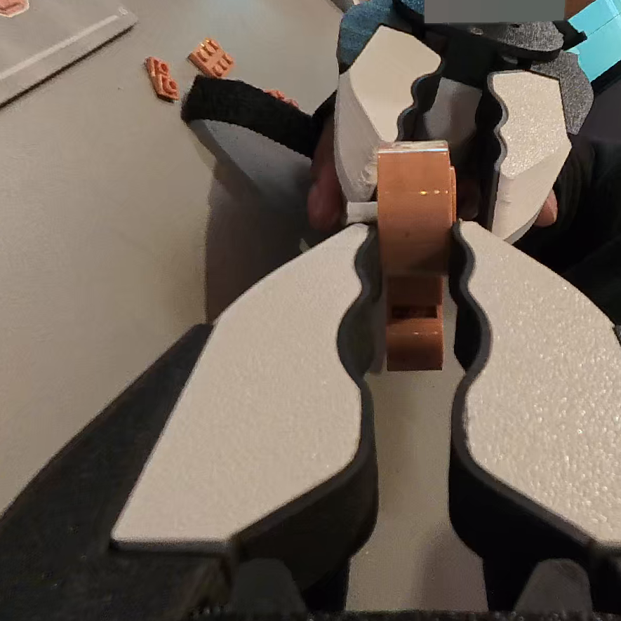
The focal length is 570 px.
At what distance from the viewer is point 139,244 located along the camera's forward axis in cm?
18.0

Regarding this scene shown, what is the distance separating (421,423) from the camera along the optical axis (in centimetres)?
24.7

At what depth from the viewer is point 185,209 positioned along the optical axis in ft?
0.66

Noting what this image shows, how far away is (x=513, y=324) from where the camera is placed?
0.293ft

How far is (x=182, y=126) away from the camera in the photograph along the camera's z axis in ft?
0.73

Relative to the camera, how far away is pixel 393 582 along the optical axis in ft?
0.62

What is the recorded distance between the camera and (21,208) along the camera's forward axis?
15.7cm

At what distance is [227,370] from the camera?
0.293 feet

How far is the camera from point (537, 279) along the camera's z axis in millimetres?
98
